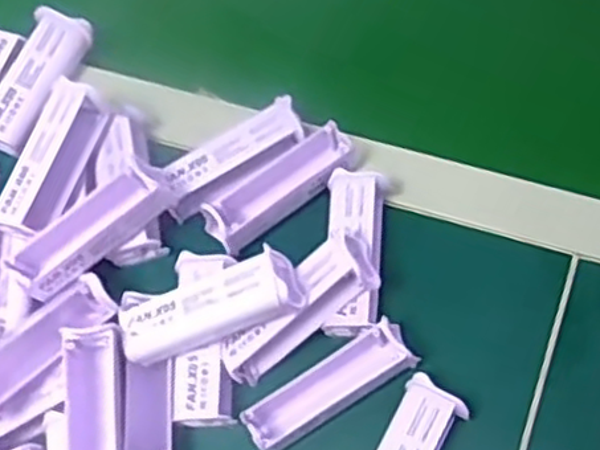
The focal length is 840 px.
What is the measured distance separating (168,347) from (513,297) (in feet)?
0.677

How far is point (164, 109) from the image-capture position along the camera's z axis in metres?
0.607

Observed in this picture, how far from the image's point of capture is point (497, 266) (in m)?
0.517

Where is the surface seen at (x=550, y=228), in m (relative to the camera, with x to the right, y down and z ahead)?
(0.157, 0.002, 0.514)

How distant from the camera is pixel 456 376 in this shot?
48.8 cm

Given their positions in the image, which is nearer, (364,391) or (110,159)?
(364,391)

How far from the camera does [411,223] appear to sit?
1.764 ft

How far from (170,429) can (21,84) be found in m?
0.259

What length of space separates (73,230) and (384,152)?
0.653 ft

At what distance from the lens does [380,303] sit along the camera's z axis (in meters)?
0.508

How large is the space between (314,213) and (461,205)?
0.310ft

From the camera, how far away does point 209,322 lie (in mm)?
475

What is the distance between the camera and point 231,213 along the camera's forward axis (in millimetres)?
546

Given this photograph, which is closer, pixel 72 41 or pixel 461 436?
pixel 461 436

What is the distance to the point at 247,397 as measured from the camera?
1.651 feet

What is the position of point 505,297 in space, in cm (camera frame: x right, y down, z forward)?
(12.6, 4.4, 50.7)

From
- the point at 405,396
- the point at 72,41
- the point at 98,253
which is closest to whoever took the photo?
the point at 405,396

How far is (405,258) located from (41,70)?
0.906ft

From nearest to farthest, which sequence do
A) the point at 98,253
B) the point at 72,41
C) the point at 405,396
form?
the point at 405,396
the point at 98,253
the point at 72,41

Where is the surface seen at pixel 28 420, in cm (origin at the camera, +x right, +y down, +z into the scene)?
(-15.1, 11.1, 49.9)

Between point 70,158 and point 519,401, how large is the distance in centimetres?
31.6

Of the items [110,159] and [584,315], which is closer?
[584,315]

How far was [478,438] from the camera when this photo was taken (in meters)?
0.468
